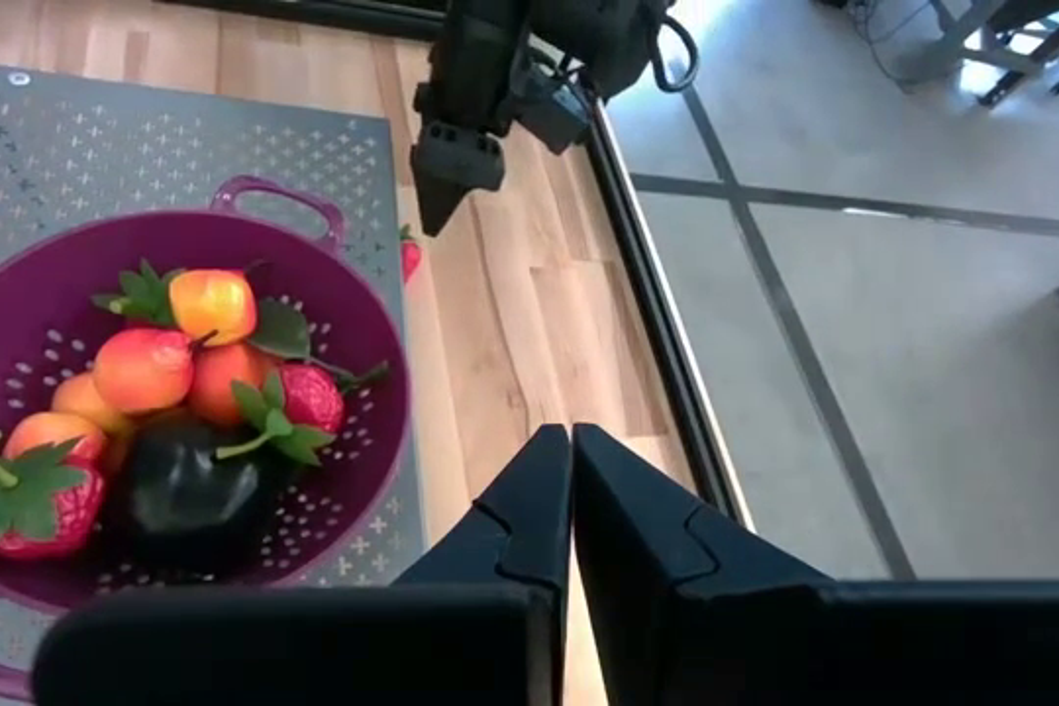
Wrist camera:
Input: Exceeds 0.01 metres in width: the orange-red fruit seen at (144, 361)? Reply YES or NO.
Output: YES.
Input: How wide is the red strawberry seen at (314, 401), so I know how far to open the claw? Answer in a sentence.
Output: The real-world width of the red strawberry seen at (314, 401) is close to 0.019 metres.
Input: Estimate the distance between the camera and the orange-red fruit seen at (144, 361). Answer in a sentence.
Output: As far as I can tell, the orange-red fruit seen at (144, 361) is 0.221 metres from the camera.
